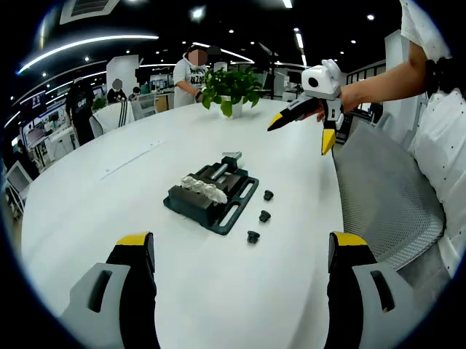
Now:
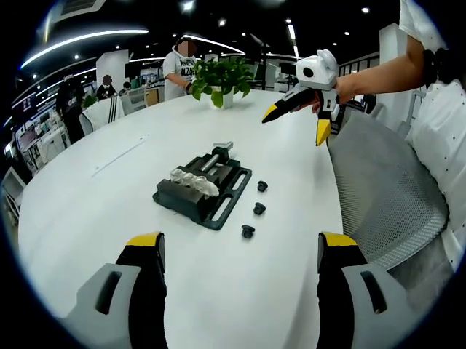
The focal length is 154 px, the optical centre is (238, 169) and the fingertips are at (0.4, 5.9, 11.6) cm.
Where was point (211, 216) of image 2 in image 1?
[219, 221]
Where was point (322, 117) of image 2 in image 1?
[327, 126]
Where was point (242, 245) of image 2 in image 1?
[248, 250]
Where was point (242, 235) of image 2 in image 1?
[248, 240]
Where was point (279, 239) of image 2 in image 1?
[283, 245]
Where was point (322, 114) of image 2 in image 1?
[327, 124]
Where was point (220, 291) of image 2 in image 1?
[225, 292]
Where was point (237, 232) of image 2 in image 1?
[242, 237]
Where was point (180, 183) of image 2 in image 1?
[191, 190]
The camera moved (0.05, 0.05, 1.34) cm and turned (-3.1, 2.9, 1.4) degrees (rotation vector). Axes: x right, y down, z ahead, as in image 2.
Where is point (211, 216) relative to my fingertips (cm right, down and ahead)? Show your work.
Same point in image 1: (219, 221)
Lens distortion: small
Without the rotation = (219, 221) rotated by (3.1, -2.9, -1.4) degrees = (213, 213)
Shift in y = 213 − 216 = -3 px, too small to triangulate
Depth ≈ 22.5 cm
Right of the camera ≈ -4.0 cm
Down from the camera ≈ 7.2 cm
From the fingertips = (right, down, depth) − fingertips = (-4.0, 7.2, 22.5) − (0.4, 5.9, 11.6) = (-4.4, 1.3, 10.9) cm
Between the fingers? no
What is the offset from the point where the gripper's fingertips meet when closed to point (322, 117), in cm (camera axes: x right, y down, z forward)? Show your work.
Same point in image 1: (327, 126)
Lens distortion: too large to triangulate
Depth ≈ 25.2 cm
Right of the camera ≈ 16.1 cm
Down from the camera ≈ -9.9 cm
From the fingertips = (right, down, depth) − fingertips = (16.1, -9.9, 25.2) − (0.4, 5.9, 11.6) = (15.7, -15.8, 13.6) cm
Between the fingers? no
